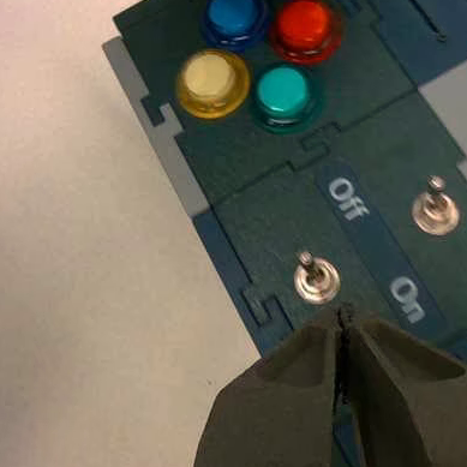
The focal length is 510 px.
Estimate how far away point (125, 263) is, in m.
0.301
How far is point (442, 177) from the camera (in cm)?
20.2
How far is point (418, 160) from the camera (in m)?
0.205
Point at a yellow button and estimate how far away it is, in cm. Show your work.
Pixel: (215, 82)
Edges: (178, 77), (247, 91)
Apparent span = √((247 − 178)² + (91 − 77)²) = 70 px
Actual span ≈ 3.0 cm
Depth = focal length × actual span / apparent span = 510 × 3.0 / 70 = 21.9 cm
